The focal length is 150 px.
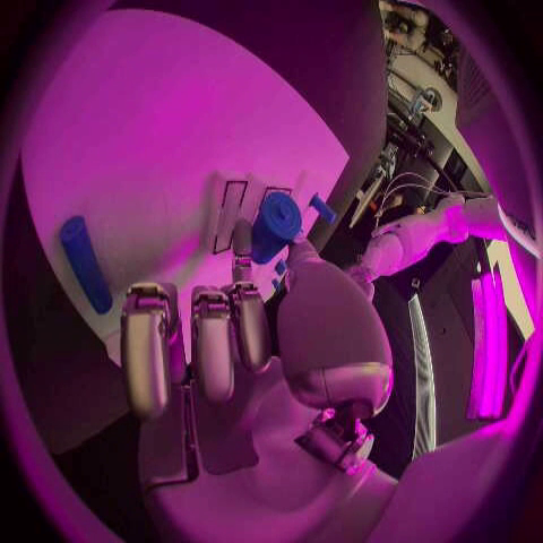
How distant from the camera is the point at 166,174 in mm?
69

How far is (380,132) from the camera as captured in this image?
0.314 metres

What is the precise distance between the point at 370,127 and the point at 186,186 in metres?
0.392

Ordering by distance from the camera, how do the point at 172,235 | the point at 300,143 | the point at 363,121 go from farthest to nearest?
the point at 363,121
the point at 300,143
the point at 172,235

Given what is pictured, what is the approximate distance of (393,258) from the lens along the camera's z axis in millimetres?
323

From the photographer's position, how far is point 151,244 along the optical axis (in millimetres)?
86

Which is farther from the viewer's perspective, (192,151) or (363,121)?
(363,121)

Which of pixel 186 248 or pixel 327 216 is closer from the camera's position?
pixel 186 248

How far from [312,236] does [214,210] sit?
0.355 meters

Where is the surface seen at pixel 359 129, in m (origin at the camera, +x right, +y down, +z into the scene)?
(0.173, -0.214, 0.208)

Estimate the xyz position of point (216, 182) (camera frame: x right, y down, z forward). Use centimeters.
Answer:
(-3.6, -5.0, 9.7)

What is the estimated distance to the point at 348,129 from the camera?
185mm

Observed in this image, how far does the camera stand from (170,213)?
0.086m

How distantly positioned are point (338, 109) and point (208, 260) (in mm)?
213

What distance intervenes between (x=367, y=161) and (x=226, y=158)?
0.512 m

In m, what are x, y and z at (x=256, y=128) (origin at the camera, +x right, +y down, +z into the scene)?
(-0.008, -0.083, 0.092)

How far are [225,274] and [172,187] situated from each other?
0.386ft

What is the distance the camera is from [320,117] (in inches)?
4.96

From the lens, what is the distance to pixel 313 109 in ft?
0.370

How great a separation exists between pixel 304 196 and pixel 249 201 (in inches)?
4.98

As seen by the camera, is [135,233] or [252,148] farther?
[252,148]

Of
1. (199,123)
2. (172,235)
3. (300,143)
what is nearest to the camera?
(199,123)

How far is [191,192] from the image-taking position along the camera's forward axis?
89 millimetres
